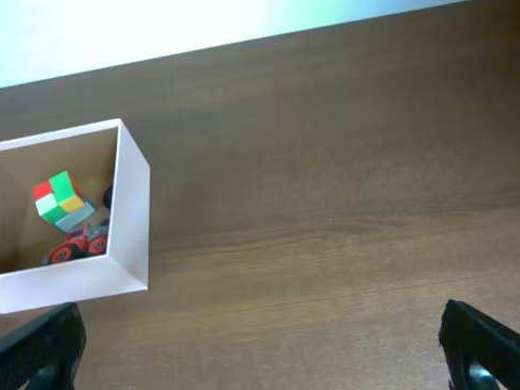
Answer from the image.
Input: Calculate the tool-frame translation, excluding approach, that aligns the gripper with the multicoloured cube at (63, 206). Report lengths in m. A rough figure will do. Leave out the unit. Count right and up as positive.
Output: -0.25, -0.13
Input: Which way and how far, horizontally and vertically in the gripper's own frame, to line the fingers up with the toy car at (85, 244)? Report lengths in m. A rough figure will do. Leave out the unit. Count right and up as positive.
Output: -0.20, -0.15
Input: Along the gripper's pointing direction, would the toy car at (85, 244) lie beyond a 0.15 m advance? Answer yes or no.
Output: Yes.
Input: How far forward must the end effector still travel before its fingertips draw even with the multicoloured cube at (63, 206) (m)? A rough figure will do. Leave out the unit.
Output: 0.33
